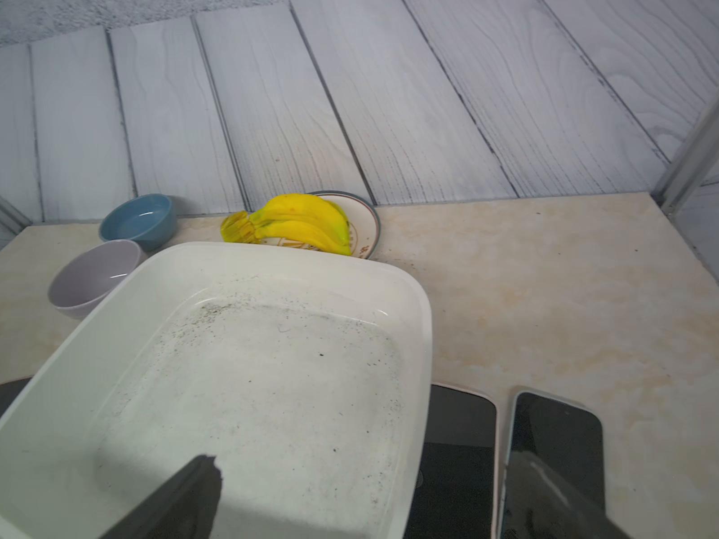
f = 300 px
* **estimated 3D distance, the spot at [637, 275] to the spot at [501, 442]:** 261 millimetres
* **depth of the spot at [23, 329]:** 433 millimetres
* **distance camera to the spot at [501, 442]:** 260 millimetres
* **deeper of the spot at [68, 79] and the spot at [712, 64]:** The spot at [68, 79]
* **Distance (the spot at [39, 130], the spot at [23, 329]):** 313 millimetres
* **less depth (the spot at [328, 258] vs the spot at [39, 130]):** The spot at [328, 258]
